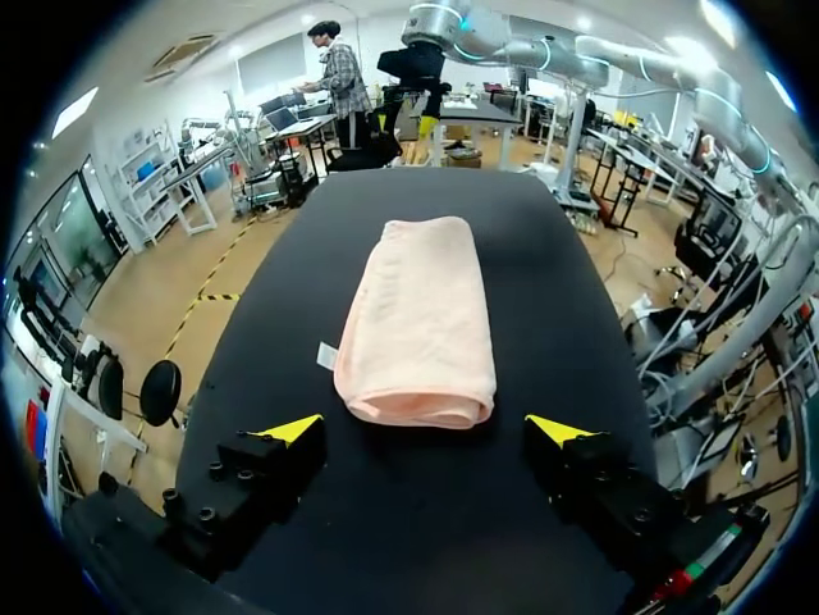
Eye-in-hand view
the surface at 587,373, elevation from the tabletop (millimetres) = 0
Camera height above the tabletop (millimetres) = 309
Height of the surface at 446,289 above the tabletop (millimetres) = 39
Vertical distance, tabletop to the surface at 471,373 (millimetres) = 51
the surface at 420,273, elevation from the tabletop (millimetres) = 39
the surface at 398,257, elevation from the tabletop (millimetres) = 38
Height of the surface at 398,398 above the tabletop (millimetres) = 55
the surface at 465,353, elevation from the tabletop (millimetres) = 46
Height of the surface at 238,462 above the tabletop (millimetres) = 233
